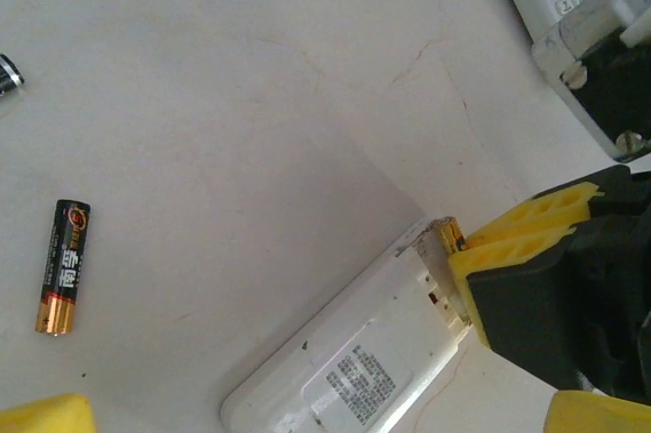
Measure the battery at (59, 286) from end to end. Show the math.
Physical size ≈ 4.2 cm
Edge pixels: (52, 333), (74, 201)
Size in the image = √((74 − 52)² + (333 − 201)²) = 134 px
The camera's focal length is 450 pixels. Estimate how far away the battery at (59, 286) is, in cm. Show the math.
Depth = focal length × physical size ÷ size in the image = 450 × 4.2 ÷ 134 = 14.1 cm
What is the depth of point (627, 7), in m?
0.091
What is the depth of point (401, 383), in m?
0.179
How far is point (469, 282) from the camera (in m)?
0.161
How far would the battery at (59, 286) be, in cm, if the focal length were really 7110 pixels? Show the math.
Depth = focal length × physical size ÷ size in the image = 7110 × 4.2 ÷ 134 = 222.9 cm
